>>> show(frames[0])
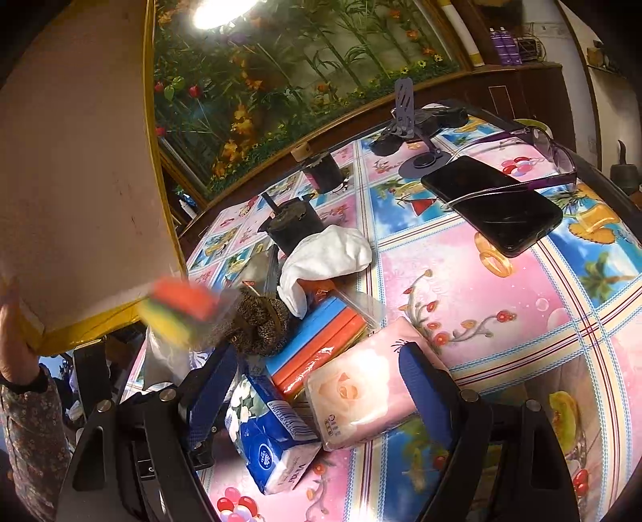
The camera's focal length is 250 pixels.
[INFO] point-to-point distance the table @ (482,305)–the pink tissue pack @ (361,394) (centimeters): 10
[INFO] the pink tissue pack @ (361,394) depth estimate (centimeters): 12
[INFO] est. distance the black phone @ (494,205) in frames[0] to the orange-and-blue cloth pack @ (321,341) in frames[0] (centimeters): 19
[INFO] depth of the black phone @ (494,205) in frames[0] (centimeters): 17
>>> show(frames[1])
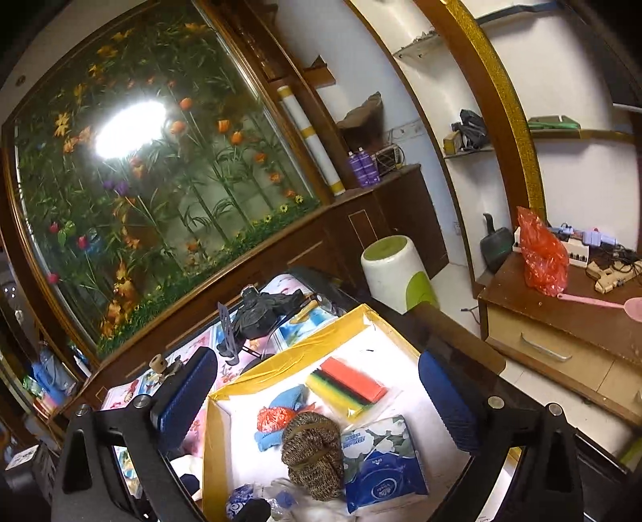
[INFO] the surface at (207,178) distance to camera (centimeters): 119
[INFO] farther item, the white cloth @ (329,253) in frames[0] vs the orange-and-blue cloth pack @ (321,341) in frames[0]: white cloth
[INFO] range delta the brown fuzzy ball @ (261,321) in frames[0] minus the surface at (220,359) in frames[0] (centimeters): 8
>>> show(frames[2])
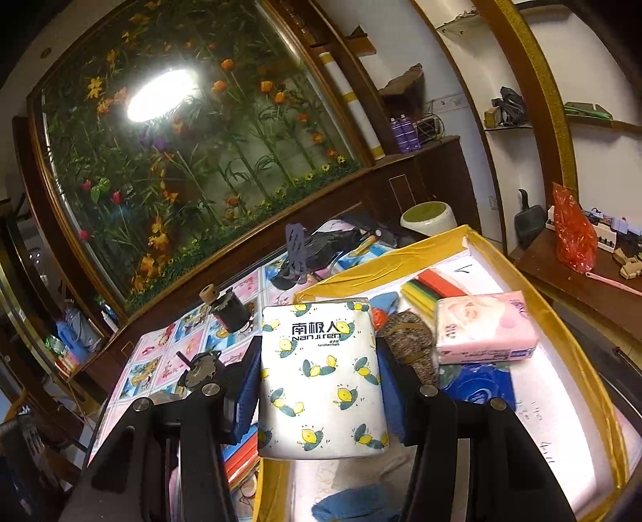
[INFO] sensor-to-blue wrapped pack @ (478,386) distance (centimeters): 13
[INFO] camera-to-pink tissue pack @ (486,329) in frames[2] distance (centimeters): 13
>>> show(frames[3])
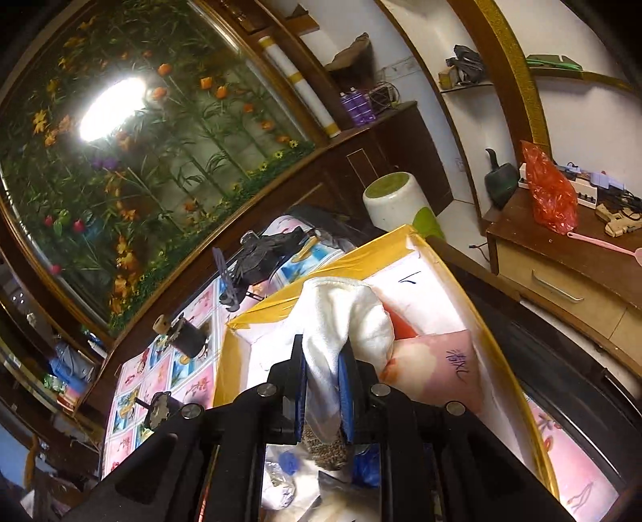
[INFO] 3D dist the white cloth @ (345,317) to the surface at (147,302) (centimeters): 145
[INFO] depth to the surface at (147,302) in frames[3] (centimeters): 117
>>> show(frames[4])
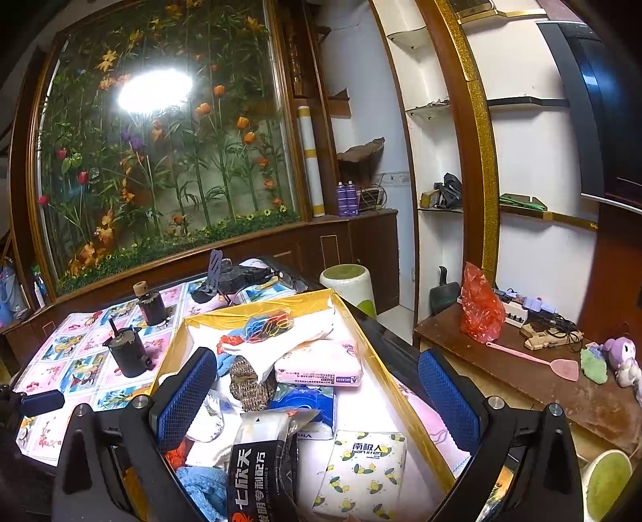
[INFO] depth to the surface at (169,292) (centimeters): 62
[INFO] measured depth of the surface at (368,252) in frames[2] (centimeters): 43
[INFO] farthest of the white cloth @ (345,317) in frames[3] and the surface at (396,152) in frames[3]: surface at (396,152) in frames[3]
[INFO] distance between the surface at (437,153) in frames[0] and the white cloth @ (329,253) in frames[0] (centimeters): 23
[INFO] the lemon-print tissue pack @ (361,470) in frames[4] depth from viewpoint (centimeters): 13
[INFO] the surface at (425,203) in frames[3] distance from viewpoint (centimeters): 105
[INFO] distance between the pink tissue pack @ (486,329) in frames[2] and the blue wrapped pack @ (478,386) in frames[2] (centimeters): 4
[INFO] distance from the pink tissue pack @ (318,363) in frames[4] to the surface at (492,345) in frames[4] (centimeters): 89
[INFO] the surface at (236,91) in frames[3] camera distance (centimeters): 101
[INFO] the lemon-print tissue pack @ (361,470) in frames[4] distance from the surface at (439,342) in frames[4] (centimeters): 89
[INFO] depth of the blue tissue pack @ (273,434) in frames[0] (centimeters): 12
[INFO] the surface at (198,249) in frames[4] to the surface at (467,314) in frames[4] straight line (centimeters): 137
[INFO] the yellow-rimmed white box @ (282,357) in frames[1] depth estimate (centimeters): 28
